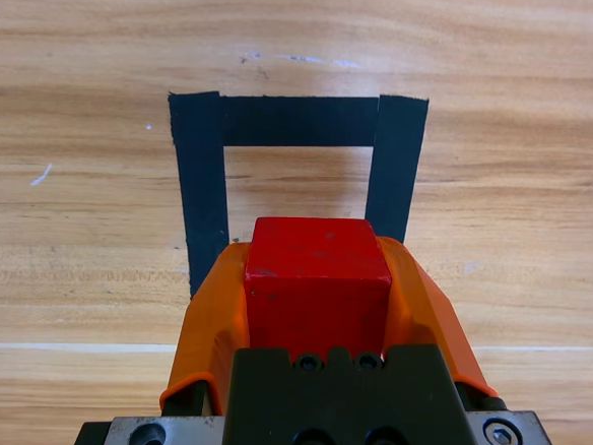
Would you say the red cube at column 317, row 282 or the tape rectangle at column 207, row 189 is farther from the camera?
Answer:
The tape rectangle
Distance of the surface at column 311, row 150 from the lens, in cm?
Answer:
17 centimeters
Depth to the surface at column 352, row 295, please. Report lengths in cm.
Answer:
11 centimeters
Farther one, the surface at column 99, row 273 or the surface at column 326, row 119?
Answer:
The surface at column 99, row 273
